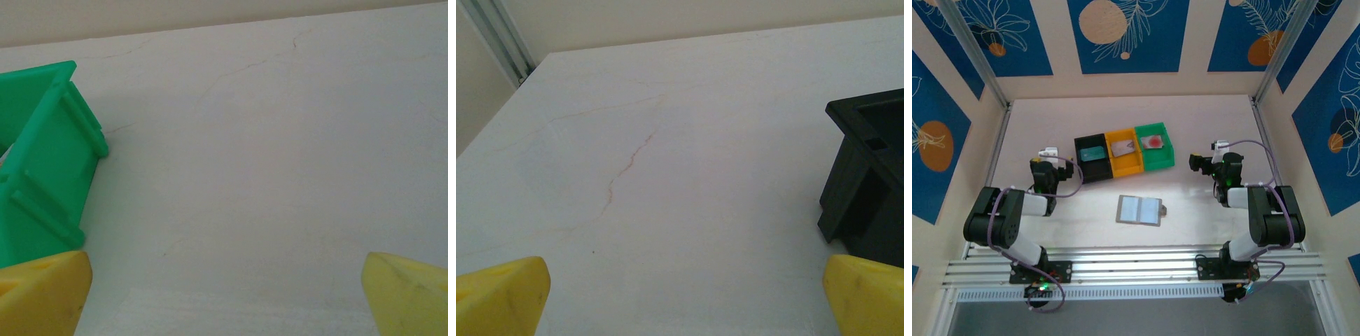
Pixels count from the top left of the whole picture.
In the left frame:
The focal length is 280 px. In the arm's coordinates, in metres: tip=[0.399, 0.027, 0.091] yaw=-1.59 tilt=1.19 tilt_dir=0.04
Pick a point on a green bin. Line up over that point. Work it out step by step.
Green bin: pixel (42, 182)
Going straight down, the gripper lands at: (246, 320)
Gap right in the picture ≈ -0.116 m
Gap up in the picture ≈ 0.066 m
Picture right, in the arm's axes = (cos(yaw), sin(yaw)) = (cos(-1.59), sin(-1.59)) = (-0.019, -1.000)
Picture up, in the arm's axes = (-sin(yaw), cos(yaw)) = (1.000, -0.019)
Move = gap right × picture right + gap up × picture up = -0.116 × (-0.019, -1.000) + 0.066 × (1.000, -0.019) = (0.068, 0.115) m
Goal = tip + move = (0.399, 0.027) + (0.068, 0.115) = (0.467, 0.142) m
Length of the move = √(0.068² + 0.115²) = 0.134 m
Already lined up (within 0.02 m)? 0.134 ≥ 0.02, so no
